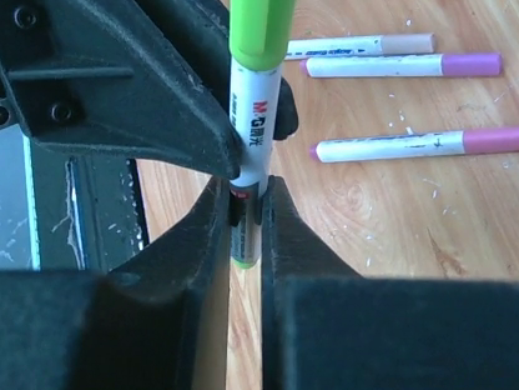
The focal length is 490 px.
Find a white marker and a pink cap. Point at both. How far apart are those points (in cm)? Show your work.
White marker: pixel (487, 64), depth ≈ 26.5 cm
Pink cap: pixel (503, 139), depth ≈ 25.3 cm
Offset across the image ≈ 4.1 cm
Depth offset = 26.5 − 25.3 = 1.2 cm
Straight-line distance = √(offset across the image² + depth offset²) = √(4.1² + 1.2²) = 4.3 cm
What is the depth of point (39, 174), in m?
0.452
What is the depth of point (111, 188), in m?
0.403
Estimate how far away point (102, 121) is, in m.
0.141
